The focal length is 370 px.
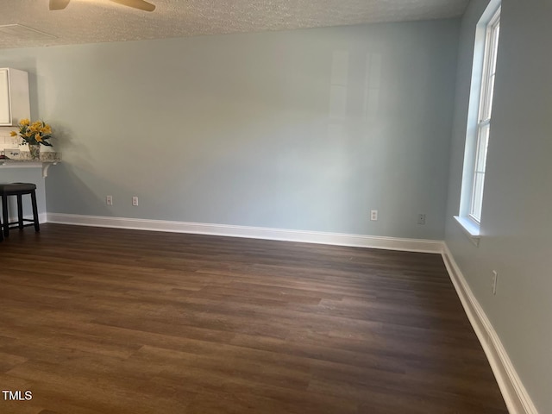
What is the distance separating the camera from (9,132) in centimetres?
559

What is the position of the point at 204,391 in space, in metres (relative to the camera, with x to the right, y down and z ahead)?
(-0.32, 0.82, 1.67)

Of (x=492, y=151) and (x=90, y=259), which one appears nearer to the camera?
(x=492, y=151)

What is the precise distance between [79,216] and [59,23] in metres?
2.52

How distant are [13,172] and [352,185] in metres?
4.41

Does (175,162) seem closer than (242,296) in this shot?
No

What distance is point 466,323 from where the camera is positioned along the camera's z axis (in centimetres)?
237

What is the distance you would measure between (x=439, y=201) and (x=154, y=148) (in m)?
3.55

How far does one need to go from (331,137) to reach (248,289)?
2165mm

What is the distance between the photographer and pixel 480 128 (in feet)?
9.84

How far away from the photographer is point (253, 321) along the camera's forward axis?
236 cm

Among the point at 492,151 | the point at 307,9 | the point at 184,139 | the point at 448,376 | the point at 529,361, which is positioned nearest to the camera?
the point at 529,361

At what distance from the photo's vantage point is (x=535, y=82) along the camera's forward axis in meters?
1.60

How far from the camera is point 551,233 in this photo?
1325 millimetres

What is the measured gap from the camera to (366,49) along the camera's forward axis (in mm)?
4078

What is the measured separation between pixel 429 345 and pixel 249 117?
3282 millimetres

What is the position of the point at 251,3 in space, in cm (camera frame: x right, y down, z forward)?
(-23, -191, 353)

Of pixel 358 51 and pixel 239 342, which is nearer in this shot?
pixel 239 342

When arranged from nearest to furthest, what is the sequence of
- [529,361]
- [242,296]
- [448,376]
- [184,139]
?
[529,361], [448,376], [242,296], [184,139]

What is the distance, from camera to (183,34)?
4508mm

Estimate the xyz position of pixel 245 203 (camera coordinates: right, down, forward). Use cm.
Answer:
(-38, -5, 470)

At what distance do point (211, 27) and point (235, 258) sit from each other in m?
2.61

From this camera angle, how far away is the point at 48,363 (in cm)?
187
